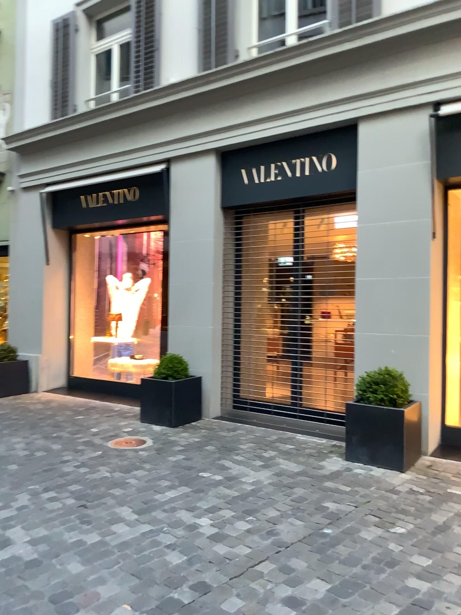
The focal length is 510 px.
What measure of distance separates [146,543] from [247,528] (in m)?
0.59

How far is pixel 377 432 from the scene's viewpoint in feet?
13.9

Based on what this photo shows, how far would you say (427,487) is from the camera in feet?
12.0

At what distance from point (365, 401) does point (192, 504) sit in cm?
176

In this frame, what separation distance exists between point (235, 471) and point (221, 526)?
1.04 m

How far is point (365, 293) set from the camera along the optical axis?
193 inches

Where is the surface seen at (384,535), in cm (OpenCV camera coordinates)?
(88, 134, 292)

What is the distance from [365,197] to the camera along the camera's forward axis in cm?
491

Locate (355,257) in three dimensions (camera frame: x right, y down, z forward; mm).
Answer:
(1224, -425, 4973)

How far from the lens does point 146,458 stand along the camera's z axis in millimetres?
4402

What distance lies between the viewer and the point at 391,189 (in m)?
4.77

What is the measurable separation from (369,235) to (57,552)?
368 cm

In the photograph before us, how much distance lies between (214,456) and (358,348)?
1724mm

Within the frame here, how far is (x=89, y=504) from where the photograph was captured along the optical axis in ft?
11.1

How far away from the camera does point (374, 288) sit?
484 cm

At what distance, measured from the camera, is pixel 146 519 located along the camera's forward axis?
315 cm

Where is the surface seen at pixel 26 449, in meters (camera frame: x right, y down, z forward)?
(-1.85, 1.35, 4.67)

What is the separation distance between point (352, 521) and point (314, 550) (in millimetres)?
468
